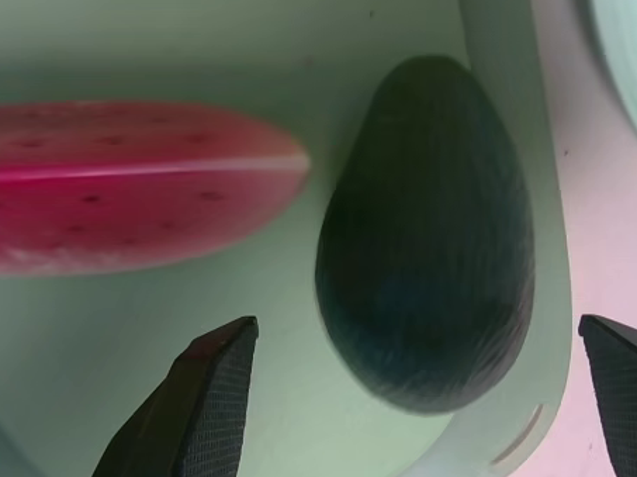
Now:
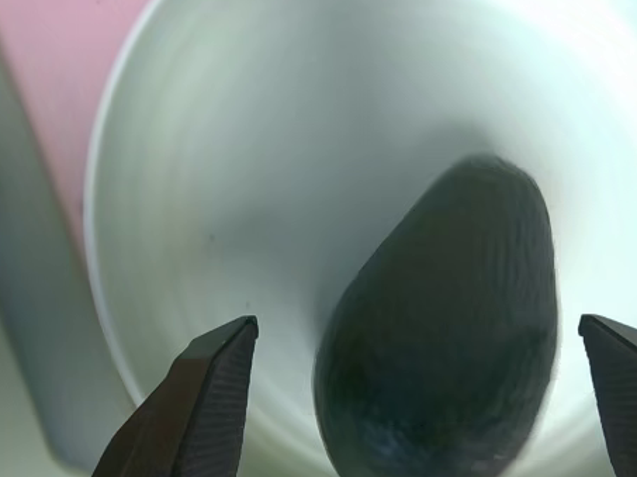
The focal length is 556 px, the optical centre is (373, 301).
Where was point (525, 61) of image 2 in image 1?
out of view
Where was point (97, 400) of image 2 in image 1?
[517, 63]
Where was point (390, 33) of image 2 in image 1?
out of view
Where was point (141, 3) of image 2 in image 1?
out of view
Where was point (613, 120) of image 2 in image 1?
out of view
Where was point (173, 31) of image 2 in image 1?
out of view
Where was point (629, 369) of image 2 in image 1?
on the gripper
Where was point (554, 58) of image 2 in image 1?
out of view
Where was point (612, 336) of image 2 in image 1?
on the gripper
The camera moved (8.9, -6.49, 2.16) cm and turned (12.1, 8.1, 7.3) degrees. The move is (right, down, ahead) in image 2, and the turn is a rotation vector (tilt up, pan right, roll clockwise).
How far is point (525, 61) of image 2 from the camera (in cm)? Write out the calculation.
In image 1: out of view, so can't triangulate
Depth ≈ 17.1 cm
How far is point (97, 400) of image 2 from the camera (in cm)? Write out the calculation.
In image 1: (517, 63)
Lens distortion: small
With the camera's turn undone = (517, 63) rotated by (-12.1, -8.1, -7.3) degrees = (408, 186)
Shift in x = 408 − 97 = 311 px
Pixels from centre = 408 − 373 = 35 px
Depth = (focal length × move right − pixels from centre × move ahead) / shift = (556 × 8.9 − 35 × 2.16) / 311 = (4948.4 − 75.6) / 311 = 4872.8 / 311 = 15.7 cm
